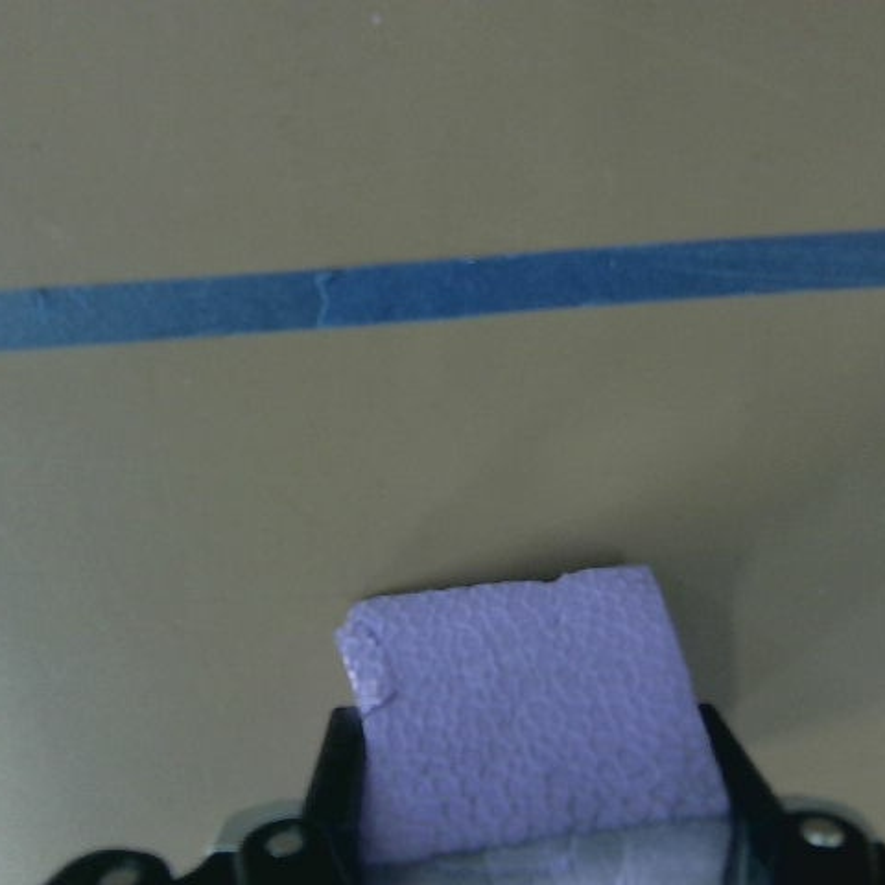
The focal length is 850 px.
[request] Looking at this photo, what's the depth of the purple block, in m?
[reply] 0.138 m
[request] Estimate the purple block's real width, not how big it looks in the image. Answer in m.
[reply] 0.053 m
